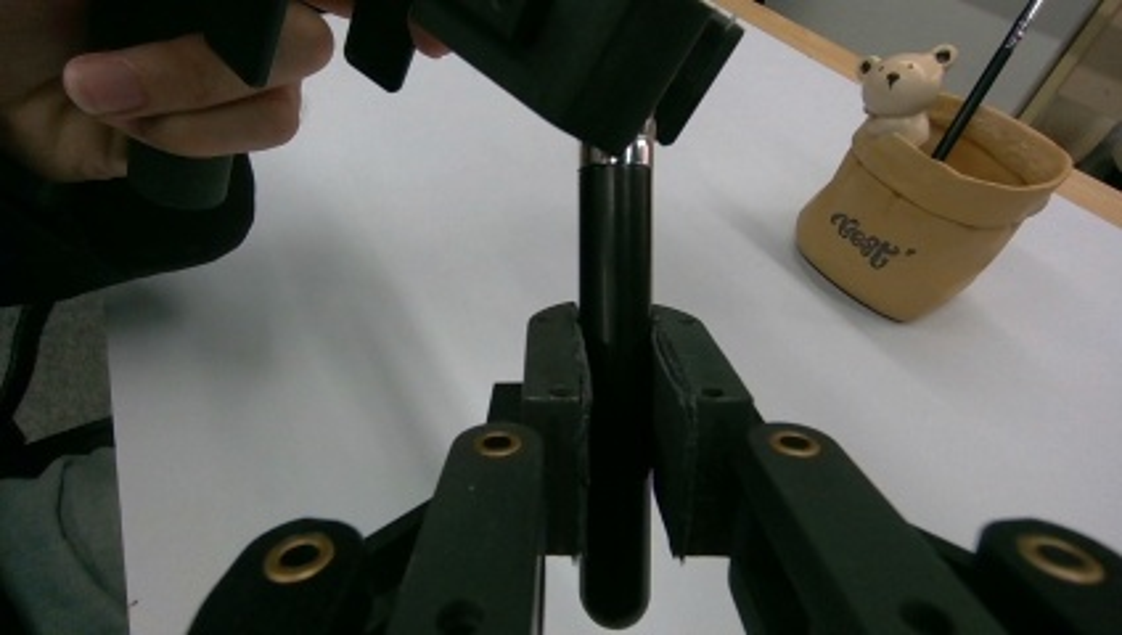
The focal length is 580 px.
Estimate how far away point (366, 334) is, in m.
0.24
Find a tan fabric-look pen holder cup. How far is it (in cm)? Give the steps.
Position in the image: (908, 220)
Edge pixels: (858, 133), (991, 259)
Size in the image = sqrt((991 - 858)^2 + (259 - 133)^2) = 183 px
True size: about 7.6 cm
Depth = focal length * true size / size in the image = 580 * 7.6 / 183 = 24.1 cm
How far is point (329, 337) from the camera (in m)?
0.24
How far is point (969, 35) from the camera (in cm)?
121.0
